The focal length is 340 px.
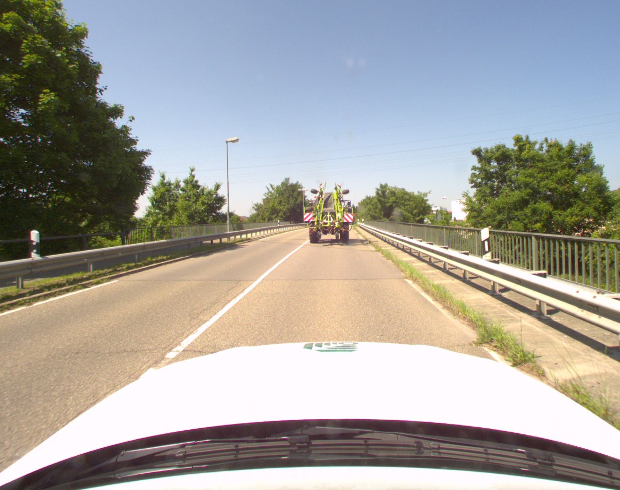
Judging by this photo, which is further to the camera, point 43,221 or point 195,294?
point 43,221

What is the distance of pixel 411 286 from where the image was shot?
726cm

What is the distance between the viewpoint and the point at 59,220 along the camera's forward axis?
1399cm

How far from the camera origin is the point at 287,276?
29.4 feet

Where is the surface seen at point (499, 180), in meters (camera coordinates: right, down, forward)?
(18.85, -6.35, 32.00)

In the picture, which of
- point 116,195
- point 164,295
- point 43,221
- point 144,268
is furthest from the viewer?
point 116,195

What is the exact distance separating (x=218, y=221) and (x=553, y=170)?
32.9m

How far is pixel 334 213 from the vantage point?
63.0 ft

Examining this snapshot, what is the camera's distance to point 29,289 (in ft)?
25.3

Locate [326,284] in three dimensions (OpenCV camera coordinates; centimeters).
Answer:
(41, 87, 780)

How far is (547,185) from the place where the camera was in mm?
24798

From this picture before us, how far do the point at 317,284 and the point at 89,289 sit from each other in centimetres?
509

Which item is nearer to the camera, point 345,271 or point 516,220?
point 345,271

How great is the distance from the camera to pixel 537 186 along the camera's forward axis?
27.3 meters

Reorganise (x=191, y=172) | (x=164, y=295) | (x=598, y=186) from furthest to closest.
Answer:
(x=191, y=172) → (x=598, y=186) → (x=164, y=295)

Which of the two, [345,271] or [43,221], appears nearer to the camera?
[345,271]

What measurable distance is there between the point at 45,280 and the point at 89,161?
5550 millimetres

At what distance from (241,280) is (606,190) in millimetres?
29421

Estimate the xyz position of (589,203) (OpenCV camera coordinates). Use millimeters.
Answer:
(20966, -3061, 23987)

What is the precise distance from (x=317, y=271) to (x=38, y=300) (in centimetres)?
602

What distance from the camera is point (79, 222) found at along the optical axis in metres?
17.4

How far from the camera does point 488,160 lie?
3187cm

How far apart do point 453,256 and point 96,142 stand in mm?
13462
